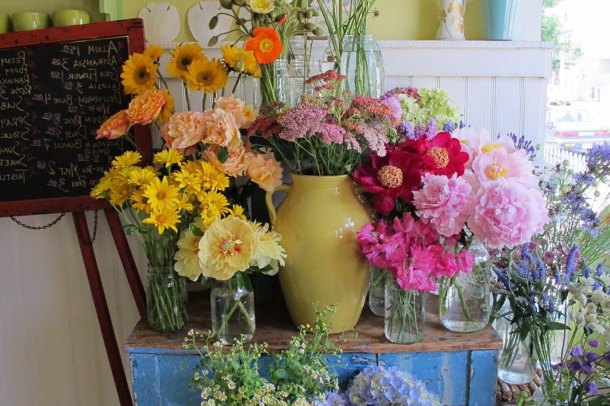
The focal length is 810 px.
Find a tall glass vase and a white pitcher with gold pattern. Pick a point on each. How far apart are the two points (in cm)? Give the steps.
Tall glass vase: at (467, 294), depth ~ 175.1 cm
White pitcher with gold pattern: at (450, 8), depth ~ 205.0 cm
Gap across the image ~ 68.1 cm
Depth gap = 205.0 - 175.1 = 29.9 cm
Distance = sqrt(gap across the image**2 + depth gap**2) = sqrt(68.1**2 + 29.9**2) = 74.4 cm
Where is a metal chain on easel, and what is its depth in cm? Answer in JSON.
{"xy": [57, 221], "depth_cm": 222.9}
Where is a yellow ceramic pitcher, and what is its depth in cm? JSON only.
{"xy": [322, 248], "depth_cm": 166.1}
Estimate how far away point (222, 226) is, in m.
1.610
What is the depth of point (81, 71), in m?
2.038
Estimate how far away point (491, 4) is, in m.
2.040
